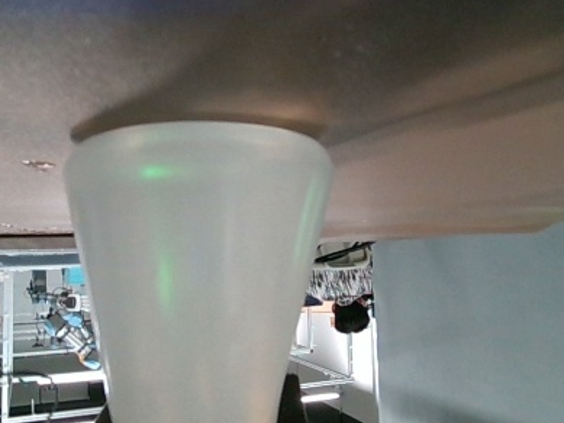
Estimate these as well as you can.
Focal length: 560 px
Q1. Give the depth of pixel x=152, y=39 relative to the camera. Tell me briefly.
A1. Measured from the camera, pixel x=152, y=39 is 8.1cm away.

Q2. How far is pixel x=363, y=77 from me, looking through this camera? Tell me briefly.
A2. Relative to the camera, pixel x=363, y=77 sits at a depth of 10.3cm.

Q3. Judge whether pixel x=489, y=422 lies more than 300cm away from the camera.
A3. No.

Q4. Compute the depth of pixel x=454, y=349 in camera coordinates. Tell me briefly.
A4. From where the picture was taken, pixel x=454, y=349 is about 185.5cm away.

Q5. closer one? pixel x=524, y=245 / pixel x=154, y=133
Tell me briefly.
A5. The nearer to the camera, of pixel x=524, y=245 and pixel x=154, y=133, is pixel x=154, y=133.

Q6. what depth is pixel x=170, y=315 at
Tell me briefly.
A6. The distance between the lens and pixel x=170, y=315 is 11.4cm.

